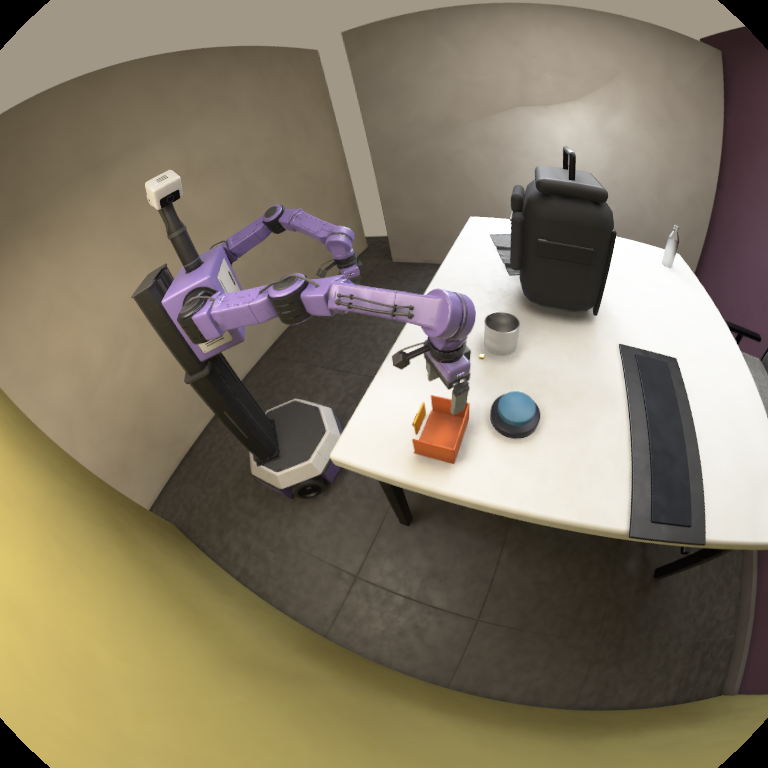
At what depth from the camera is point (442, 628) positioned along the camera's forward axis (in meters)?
0.935

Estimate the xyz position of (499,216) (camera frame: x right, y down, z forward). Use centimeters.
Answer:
(97.1, -140.8, 218.9)

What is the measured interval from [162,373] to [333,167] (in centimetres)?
244.7

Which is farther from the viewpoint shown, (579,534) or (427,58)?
(427,58)

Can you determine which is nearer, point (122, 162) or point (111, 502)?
point (111, 502)

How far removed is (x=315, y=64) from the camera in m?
1.726

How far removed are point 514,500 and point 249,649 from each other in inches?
29.48

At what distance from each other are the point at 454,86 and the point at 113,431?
10.644 feet

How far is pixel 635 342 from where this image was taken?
777 mm

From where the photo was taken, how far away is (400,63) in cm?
142.7

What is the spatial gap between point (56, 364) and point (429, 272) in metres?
2.917

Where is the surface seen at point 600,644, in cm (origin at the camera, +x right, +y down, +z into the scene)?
(88.1, 105.9, 69.4)

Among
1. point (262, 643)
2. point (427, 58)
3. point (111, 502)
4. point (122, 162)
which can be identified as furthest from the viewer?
point (427, 58)

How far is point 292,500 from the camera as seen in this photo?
1.455 m

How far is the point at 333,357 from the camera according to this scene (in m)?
2.144

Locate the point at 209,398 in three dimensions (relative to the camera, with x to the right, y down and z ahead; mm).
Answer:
(-642, 53, 1003)

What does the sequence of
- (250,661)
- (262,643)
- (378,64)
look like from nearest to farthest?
(250,661) < (262,643) < (378,64)

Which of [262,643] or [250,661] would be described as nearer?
[250,661]

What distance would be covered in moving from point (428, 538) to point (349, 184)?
10.744ft

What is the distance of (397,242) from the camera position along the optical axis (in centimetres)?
280.5

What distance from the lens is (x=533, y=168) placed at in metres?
1.748

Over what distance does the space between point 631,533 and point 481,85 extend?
2.665 metres

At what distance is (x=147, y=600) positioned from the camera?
1.380 feet
